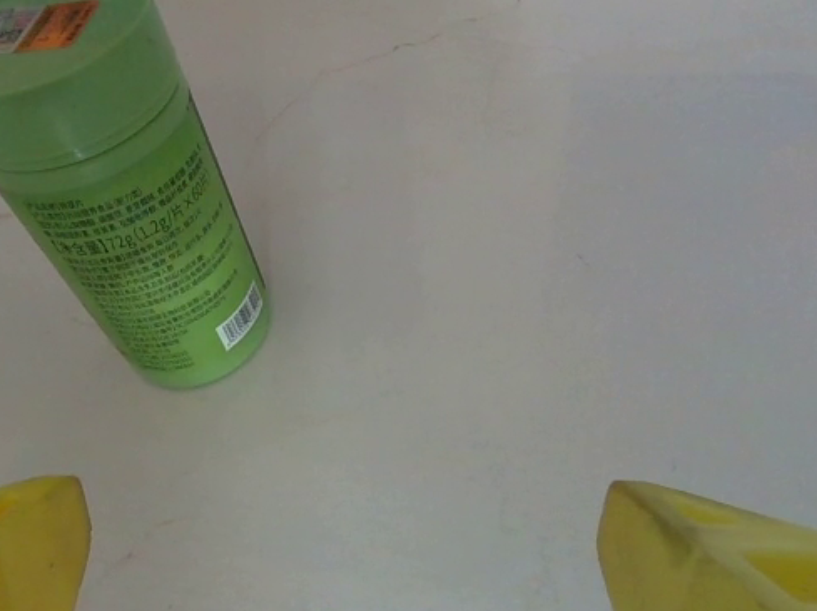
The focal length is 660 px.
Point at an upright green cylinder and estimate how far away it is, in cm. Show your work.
Location: (114, 186)
Edge pixels: (31, 237), (200, 117)
Span in the image = sqrt((200 - 31)^2 + (237 - 117)^2) = 207 px
Real span: about 4.7 cm
Distance = focal length * real span / span in the image = 660 * 4.7 / 207 = 15.0 cm
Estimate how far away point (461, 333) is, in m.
0.20
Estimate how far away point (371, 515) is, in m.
0.17
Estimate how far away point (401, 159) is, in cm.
24.9
